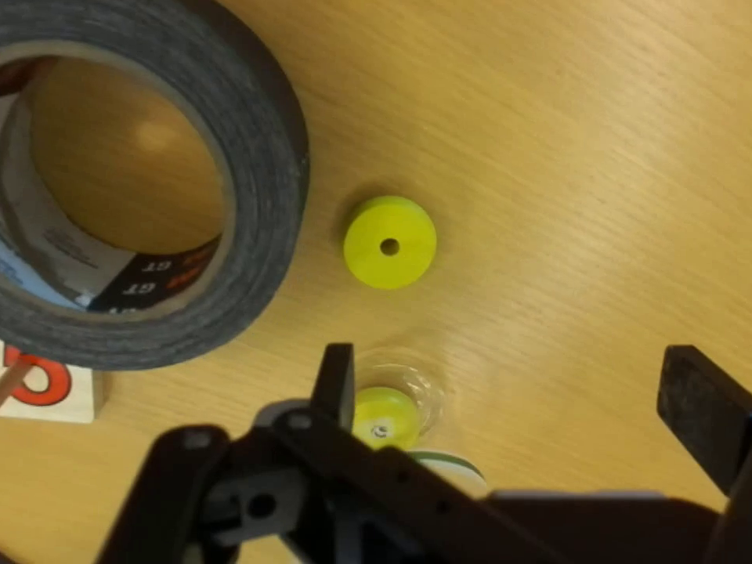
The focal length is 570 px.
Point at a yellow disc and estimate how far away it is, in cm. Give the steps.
Location: (389, 244)
Edge pixels: (372, 286), (409, 200)
Size in pixels = √((409 − 372)² + (286 − 200)²) = 94 px
Actual size ≈ 3.7 cm
Depth = focal length × actual size / size in pixels = 570 × 3.7 / 94 = 22.4 cm
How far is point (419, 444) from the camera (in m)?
0.277
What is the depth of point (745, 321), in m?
0.259
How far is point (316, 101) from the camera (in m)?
0.204
